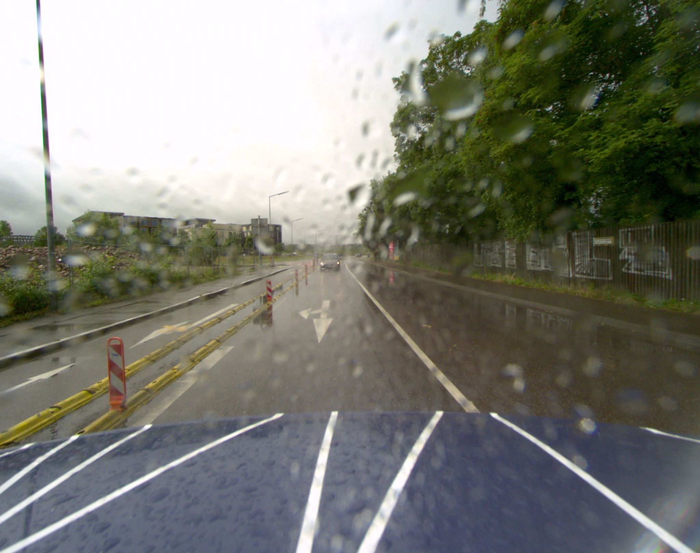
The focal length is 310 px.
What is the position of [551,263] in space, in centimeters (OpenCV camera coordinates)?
(730, -49, 1170)

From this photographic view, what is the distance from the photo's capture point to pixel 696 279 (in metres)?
7.42

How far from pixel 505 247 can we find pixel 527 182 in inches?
240

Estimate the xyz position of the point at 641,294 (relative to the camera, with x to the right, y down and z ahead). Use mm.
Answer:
(7626, 452, 8599)

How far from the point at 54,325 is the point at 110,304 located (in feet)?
8.35

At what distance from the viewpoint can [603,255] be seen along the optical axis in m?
9.58

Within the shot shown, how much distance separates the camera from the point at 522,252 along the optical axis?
43.9 ft

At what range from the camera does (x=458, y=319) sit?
795 centimetres

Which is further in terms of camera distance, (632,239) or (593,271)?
(593,271)

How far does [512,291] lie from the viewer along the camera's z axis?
1191 centimetres

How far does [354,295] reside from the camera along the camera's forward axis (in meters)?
12.2

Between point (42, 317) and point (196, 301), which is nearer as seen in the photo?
point (42, 317)

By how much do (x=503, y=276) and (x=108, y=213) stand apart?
2186 inches

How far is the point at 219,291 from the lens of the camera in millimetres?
13819

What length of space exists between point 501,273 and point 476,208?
4363 millimetres

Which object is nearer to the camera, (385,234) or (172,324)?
(172,324)

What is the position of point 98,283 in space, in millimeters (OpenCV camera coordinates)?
(-8428, 235, 10012)

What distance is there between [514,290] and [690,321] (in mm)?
5241

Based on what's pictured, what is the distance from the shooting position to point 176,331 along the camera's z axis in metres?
7.16

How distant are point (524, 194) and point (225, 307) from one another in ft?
33.2

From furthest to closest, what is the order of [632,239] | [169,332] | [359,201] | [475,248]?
[359,201] > [475,248] > [632,239] > [169,332]

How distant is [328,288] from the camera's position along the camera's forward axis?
48.1 feet

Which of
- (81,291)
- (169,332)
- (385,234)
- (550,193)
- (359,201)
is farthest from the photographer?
(359,201)
